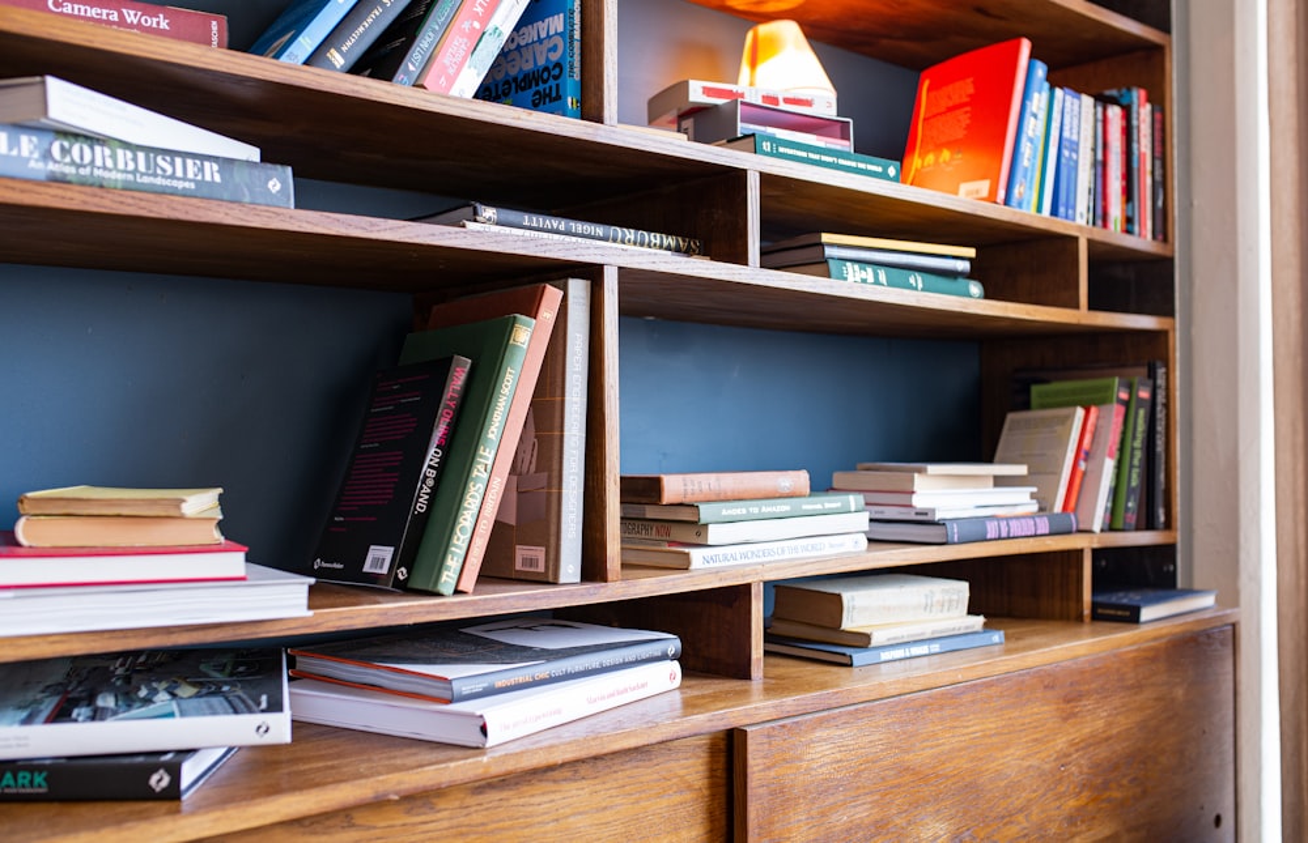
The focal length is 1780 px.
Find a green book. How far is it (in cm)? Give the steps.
Pixel: (468, 438)
Edges: (437, 592), (489, 320)
Size in pixels = √((489 − 437)² + (592 − 320)²) = 277 px
True size ≈ 24.8 cm
Distance = focal length × true size / size in pixels = 1780 × 24.8 / 277 = 159.4 cm
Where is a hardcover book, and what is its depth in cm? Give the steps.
Pixel: (480, 656)
Edges: (292, 668), (680, 644)
Size in pixels = √((680 − 292)² + (668 − 644)²) = 389 px
True size ≈ 35.6 cm
Distance = focal length × true size / size in pixels = 1780 × 35.6 / 389 = 162.9 cm
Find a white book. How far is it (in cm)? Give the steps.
Pixel: (481, 709)
Edges: (293, 716), (680, 682)
Size in pixels = √((680 − 293)² + (716 − 682)²) = 388 px
True size ≈ 34.1 cm
Distance = focal length × true size / size in pixels = 1780 × 34.1 / 388 = 156.4 cm
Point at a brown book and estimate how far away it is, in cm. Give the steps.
Pixel: (518, 404)
Edges: (471, 590), (516, 289)
Size in pixels = √((516 − 471)² + (590 − 289)²) = 304 px
True size ≈ 27.9 cm
Distance = focal length × true size / size in pixels = 1780 × 27.9 / 304 = 163.4 cm
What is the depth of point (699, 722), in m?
1.635
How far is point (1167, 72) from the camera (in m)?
2.419
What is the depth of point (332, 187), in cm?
180.0
